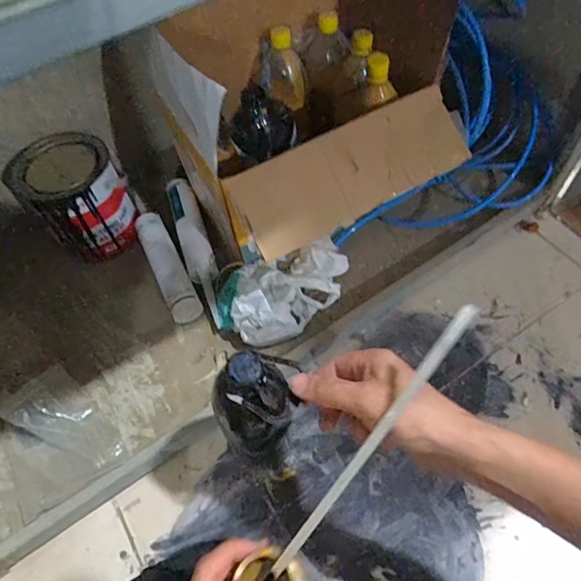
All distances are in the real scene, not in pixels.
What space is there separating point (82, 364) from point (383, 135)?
22.01 inches

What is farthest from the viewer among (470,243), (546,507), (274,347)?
(470,243)

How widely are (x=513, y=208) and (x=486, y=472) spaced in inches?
24.87

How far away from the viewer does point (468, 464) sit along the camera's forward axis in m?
0.316

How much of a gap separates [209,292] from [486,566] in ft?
1.747

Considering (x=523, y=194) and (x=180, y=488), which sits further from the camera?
(x=523, y=194)

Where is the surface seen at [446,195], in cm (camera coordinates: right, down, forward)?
(28.1, -17.1, 81.8)

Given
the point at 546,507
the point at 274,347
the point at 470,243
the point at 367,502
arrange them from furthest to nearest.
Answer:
the point at 470,243 > the point at 274,347 > the point at 367,502 > the point at 546,507

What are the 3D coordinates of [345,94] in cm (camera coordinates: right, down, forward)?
(8.9, -31.8, 74.0)

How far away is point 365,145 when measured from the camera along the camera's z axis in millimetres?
612

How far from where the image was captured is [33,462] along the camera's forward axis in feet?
2.048

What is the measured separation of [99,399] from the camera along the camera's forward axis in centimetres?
66.8

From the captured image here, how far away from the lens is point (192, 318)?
0.729 m

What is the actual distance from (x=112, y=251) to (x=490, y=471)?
688 millimetres

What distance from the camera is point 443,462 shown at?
32.3cm

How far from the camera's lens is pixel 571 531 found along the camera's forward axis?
30.5cm

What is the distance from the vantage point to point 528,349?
71.0 cm

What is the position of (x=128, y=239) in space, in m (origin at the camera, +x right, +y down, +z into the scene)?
(-0.286, -0.091, 0.804)

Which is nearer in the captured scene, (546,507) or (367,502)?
(546,507)

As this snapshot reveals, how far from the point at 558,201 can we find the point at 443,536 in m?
0.614

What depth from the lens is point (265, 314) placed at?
0.648 m

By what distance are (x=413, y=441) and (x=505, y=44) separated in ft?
2.118
